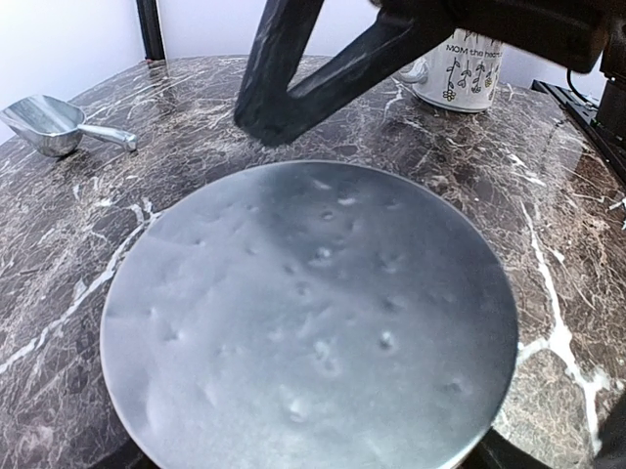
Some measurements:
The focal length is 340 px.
the spot at (496,144) distance to camera (centimetres): 23.9
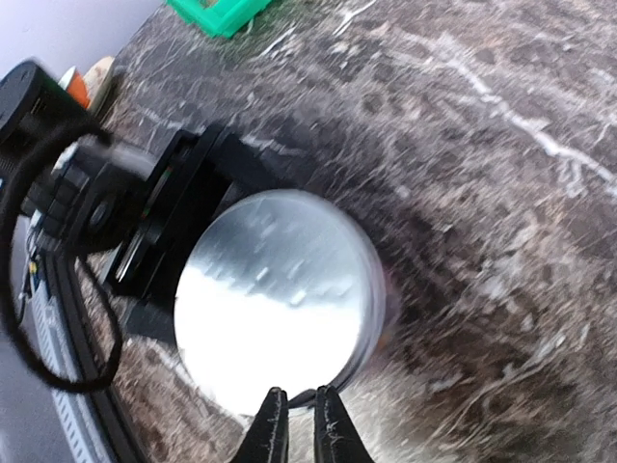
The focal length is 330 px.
the spot at (67,350) distance to camera (centimetres): 27.9
